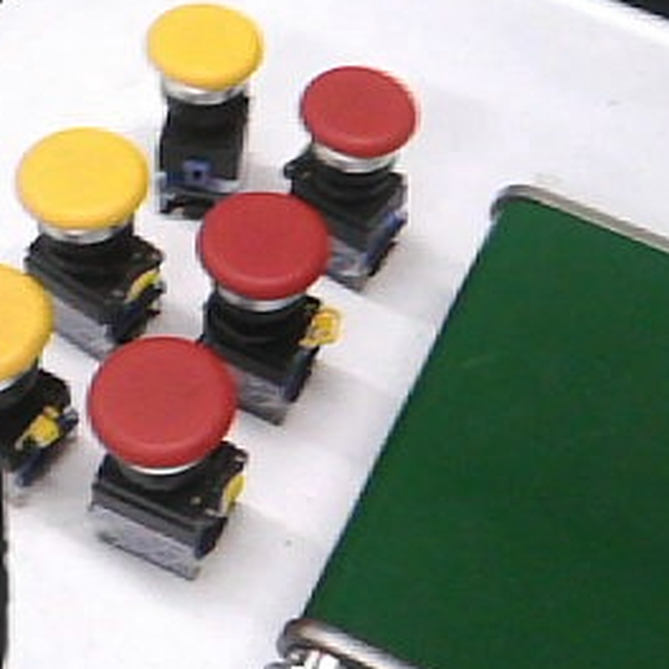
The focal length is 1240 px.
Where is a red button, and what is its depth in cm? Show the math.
Location: (160, 401)
Opposite edges: (89, 402), (236, 402)
Apparent size = 236 - 89 = 147 px
Real size ~ 3.7 cm
Distance = focal length * real size / apparent size = 1240 * 3.7 / 147 = 31.2 cm
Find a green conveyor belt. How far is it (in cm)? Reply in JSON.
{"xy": [533, 553], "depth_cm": 31.1}
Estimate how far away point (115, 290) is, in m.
0.380
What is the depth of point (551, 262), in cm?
36.9
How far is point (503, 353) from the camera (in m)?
0.347
